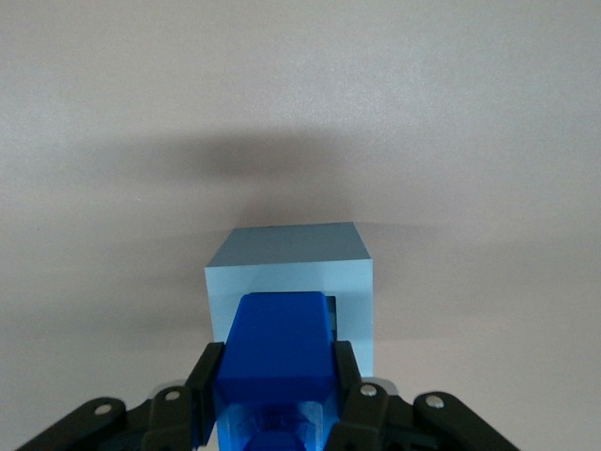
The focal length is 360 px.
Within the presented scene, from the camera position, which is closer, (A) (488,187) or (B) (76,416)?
(B) (76,416)

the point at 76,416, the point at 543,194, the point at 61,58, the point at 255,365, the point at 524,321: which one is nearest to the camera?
the point at 76,416

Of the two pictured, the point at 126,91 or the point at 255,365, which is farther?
the point at 126,91

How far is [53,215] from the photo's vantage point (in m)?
0.270

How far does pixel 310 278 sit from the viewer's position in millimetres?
198

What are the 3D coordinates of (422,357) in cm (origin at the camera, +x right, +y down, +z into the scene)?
(9.8, 10.9, 30.0)

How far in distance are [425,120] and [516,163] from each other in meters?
0.075

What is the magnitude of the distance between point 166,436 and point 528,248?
0.931ft

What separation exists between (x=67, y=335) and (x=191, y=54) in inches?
9.60

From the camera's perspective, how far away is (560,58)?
0.245 m

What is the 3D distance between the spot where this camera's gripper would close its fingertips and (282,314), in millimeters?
20

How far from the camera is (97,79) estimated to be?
0.247 metres

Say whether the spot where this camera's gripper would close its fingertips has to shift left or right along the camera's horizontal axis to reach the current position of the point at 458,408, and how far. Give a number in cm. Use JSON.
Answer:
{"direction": "right", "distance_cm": 5.1}

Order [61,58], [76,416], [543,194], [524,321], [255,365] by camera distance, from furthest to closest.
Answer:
[524,321], [543,194], [61,58], [255,365], [76,416]

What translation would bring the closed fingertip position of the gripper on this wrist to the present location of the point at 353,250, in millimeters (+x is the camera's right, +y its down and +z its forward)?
(38, -39, 54)

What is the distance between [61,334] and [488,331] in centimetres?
35.0

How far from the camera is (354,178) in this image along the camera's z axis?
26.4 centimetres

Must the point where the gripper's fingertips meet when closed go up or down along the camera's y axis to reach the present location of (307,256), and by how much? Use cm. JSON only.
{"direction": "up", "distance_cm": 3.6}

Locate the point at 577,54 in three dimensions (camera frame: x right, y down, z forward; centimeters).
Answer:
(18.6, -11.7, 24.5)

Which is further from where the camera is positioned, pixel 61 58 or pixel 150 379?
pixel 150 379

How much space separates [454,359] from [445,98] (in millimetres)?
208

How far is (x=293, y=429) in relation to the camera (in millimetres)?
120

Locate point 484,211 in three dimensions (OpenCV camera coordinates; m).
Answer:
(0.135, -0.011, 0.270)

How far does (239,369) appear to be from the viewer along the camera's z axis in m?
0.128

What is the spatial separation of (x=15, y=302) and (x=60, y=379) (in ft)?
0.247

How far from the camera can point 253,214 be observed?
270 millimetres

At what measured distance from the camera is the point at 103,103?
0.825 feet
